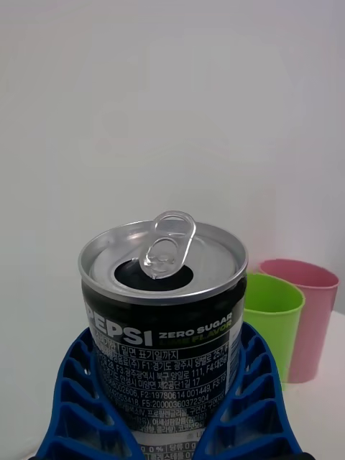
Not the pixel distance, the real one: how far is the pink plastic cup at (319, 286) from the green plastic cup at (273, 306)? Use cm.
About 15.2 cm.
